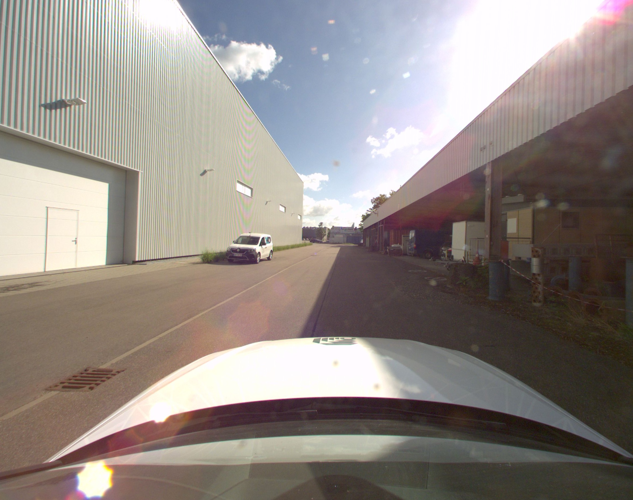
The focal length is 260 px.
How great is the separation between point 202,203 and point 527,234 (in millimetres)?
18315

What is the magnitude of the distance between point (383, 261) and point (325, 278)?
8.44 metres

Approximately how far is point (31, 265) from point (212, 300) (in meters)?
7.43

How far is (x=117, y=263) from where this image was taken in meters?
12.9

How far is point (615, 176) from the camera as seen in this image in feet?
38.6

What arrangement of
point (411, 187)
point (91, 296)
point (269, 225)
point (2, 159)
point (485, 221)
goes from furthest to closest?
1. point (269, 225)
2. point (411, 187)
3. point (2, 159)
4. point (485, 221)
5. point (91, 296)

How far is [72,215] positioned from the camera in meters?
10.7

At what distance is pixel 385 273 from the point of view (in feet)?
38.4

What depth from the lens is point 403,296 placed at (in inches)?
271

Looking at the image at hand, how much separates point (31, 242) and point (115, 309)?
21.4 feet

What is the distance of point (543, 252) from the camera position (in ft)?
21.3

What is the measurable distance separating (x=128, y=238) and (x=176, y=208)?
3484 mm

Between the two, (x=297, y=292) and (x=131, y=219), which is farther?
(x=131, y=219)

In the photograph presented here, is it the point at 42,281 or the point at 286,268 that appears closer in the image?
the point at 42,281

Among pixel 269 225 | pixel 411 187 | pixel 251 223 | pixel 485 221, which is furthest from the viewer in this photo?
pixel 269 225

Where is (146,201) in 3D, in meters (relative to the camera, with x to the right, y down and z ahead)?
(-8.41, -2.42, 13.53)

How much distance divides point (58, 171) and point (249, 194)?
18042 mm

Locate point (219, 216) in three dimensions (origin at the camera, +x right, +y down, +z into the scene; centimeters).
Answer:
(-759, -260, 2106)

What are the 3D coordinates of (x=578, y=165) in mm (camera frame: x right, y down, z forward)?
(12169, -3865, 11358)

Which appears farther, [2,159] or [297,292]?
[2,159]

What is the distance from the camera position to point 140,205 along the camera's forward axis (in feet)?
43.1

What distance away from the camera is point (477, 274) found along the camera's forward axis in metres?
7.57

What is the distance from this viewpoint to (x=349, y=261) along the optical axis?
18209mm
